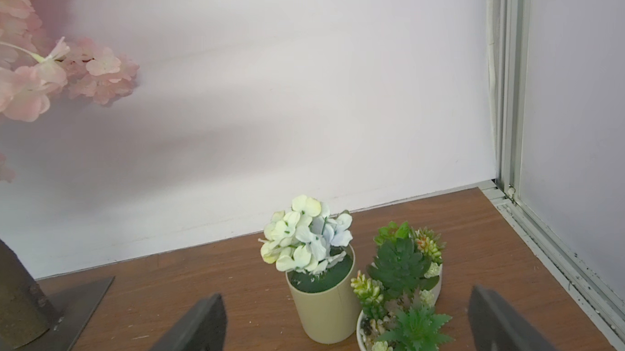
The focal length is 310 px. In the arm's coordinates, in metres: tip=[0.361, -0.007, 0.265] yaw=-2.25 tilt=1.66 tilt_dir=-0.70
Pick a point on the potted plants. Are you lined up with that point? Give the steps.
Potted plants: at (401, 315)
Where the gripper would land if lowered vertically: below the image
Gap right in the image ≈ 0.020 m
Gap up in the image ≈ 0.143 m
Image right, in the arm's axes = (cos(yaw), sin(yaw)) = (cos(-2.25), sin(-2.25)) = (-0.628, -0.778)
Image up, in the arm's axes = (-sin(yaw), cos(yaw)) = (0.778, -0.628)
Move = gap right * image right + gap up * image up = 0.020 * (-0.628, -0.778) + 0.143 * (0.778, -0.628) = (0.099, -0.105) m
Target = tip + move = (0.361, -0.007) + (0.099, -0.105) = (0.460, -0.112) m
Length of the move = sqrt(0.099^2 + (-0.105)^2) = 0.144 m
Lined up (within 0.02 m)? 0.144 >= 0.02, so no
